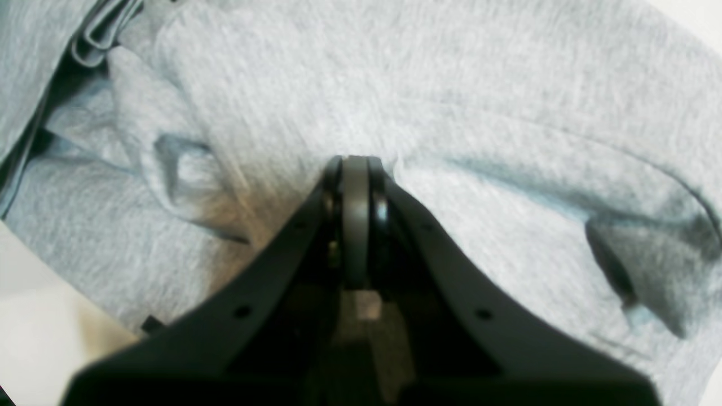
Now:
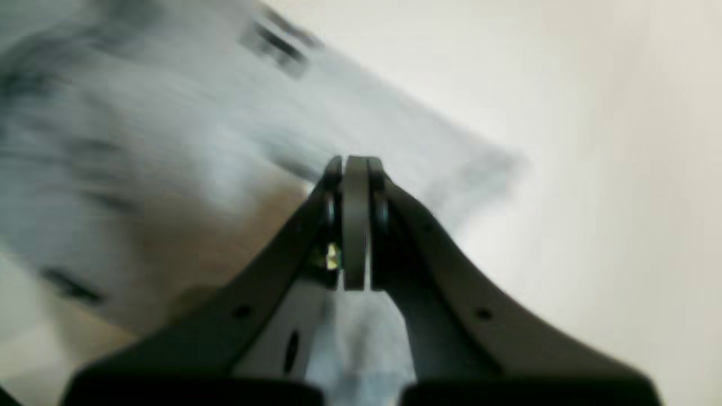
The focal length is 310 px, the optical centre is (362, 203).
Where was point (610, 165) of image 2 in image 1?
out of view
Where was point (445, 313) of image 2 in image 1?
on the gripper
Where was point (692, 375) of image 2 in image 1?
out of view
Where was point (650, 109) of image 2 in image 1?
out of view
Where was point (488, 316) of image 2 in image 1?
on the gripper
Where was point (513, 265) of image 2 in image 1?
out of view
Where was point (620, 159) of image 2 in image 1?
out of view
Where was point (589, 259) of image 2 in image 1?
out of view
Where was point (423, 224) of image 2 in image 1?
on the gripper
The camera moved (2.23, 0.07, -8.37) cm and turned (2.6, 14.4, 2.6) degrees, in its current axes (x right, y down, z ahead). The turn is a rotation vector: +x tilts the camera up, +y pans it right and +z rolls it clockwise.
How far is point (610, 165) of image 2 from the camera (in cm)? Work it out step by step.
Same point in image 1: out of view, so can't triangulate
Depth ≈ 22.9 cm
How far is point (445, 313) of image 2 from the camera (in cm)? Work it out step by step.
Same point in image 1: it moves with the camera, so can't triangulate
Depth ≈ 6.2 cm
